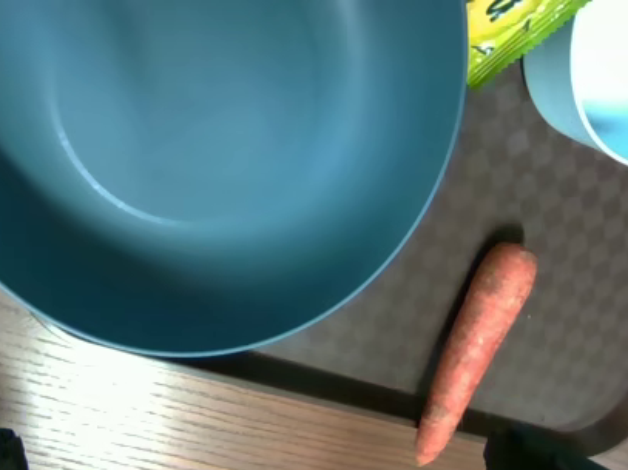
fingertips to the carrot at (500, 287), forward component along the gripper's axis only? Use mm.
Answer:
162 millimeters along the approach axis.
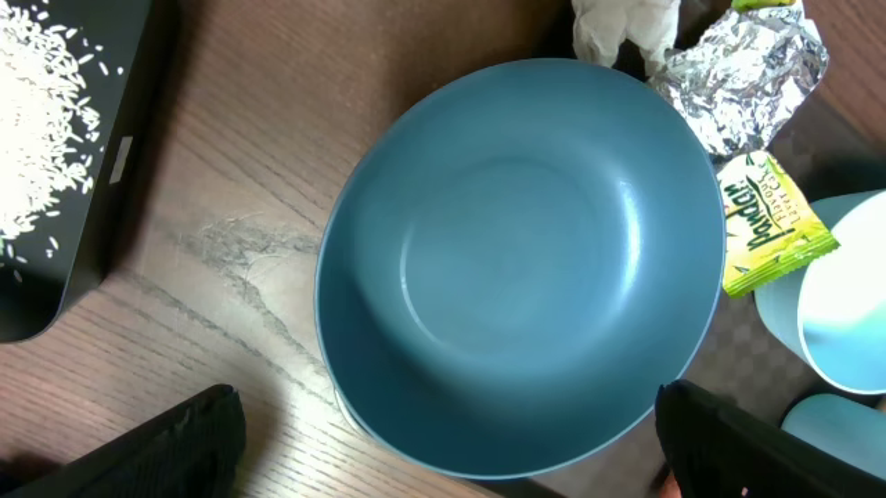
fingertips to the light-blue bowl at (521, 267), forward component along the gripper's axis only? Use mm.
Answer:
156 millimeters along the approach axis.
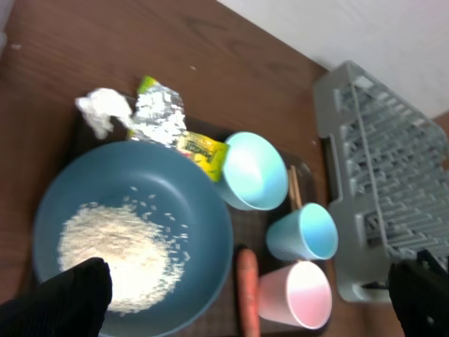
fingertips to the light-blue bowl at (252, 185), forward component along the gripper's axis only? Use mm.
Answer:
350 millimeters along the approach axis.
